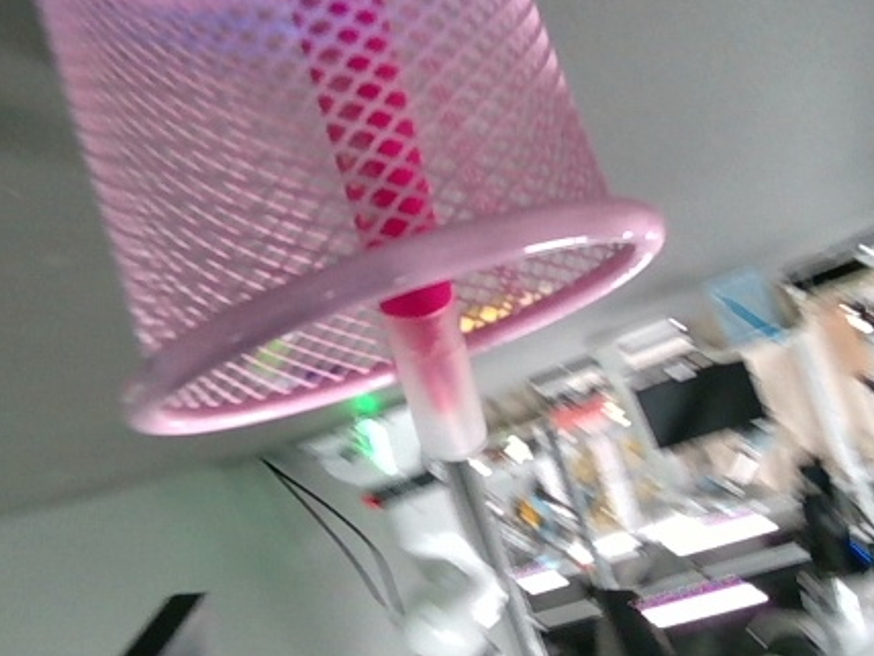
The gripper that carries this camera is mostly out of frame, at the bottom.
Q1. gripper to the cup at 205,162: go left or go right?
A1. Left.

